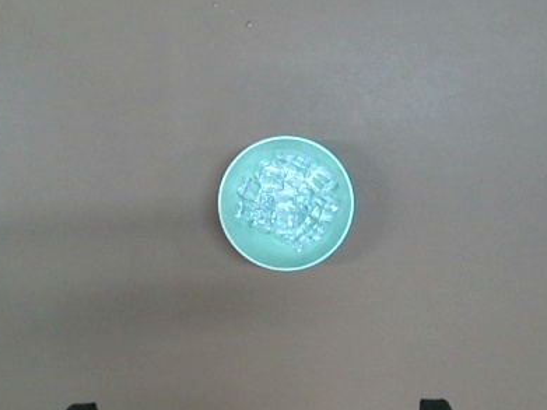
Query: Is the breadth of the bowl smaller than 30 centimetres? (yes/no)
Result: yes
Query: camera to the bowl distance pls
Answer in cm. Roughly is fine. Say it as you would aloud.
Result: fifty-seven centimetres
